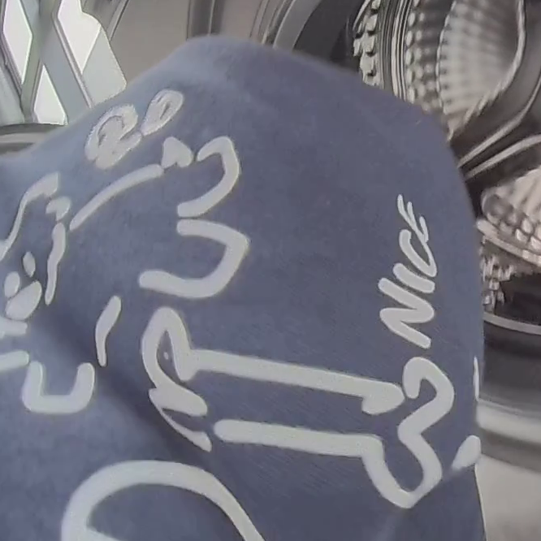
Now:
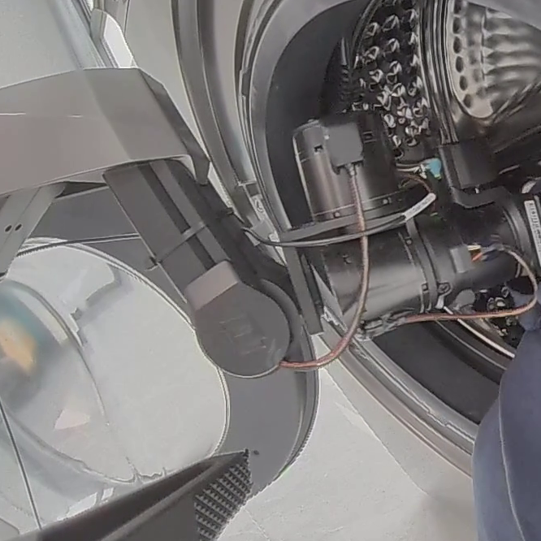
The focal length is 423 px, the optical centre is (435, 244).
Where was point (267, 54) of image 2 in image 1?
[301, 7]
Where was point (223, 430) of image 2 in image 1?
hidden
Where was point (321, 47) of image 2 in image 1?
[340, 14]
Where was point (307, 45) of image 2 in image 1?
[335, 3]
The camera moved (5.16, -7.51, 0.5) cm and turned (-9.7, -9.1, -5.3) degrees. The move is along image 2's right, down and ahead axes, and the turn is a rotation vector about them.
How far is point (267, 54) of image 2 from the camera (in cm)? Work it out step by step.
In image 1: (301, 7)
Lens distortion: too large to triangulate
Estimated depth ≈ 18.1 cm
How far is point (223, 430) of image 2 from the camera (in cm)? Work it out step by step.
In image 1: hidden, so can't triangulate
Estimated depth ≈ 35.9 cm
